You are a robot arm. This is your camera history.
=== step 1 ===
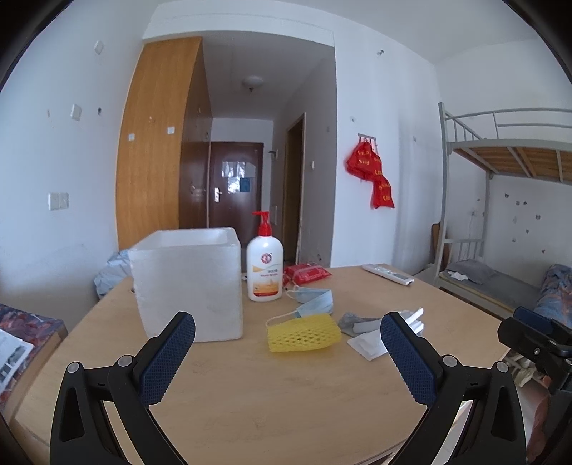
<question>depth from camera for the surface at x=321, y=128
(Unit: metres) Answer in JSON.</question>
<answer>{"value_m": 1.95}</answer>
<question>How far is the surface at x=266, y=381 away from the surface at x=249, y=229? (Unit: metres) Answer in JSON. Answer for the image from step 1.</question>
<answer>{"value_m": 4.14}</answer>
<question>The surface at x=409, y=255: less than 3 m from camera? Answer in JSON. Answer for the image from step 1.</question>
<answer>{"value": true}</answer>
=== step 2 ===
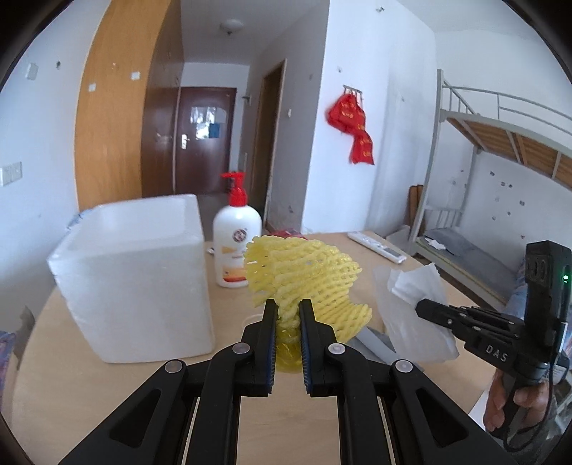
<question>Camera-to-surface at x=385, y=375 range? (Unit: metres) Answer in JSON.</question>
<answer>{"value_m": 0.07}</answer>
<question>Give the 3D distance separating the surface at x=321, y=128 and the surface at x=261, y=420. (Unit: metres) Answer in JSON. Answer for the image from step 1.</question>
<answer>{"value_m": 2.27}</answer>
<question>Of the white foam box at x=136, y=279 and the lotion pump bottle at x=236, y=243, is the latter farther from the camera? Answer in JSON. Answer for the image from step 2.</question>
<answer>{"value": true}</answer>
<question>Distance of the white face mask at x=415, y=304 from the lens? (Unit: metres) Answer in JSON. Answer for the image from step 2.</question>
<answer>{"value_m": 0.18}</answer>
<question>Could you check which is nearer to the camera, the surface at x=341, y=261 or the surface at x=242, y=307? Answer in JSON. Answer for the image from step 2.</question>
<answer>{"value": "surface at x=341, y=261"}</answer>
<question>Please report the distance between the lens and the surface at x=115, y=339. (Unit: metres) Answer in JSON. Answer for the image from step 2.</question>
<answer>{"value_m": 0.18}</answer>
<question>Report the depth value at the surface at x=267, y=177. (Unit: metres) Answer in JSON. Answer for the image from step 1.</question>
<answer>{"value_m": 4.15}</answer>
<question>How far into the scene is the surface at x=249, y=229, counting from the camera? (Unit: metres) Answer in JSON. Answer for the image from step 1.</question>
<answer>{"value_m": 4.29}</answer>
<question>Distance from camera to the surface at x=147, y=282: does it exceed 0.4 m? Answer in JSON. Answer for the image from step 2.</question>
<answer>{"value": false}</answer>
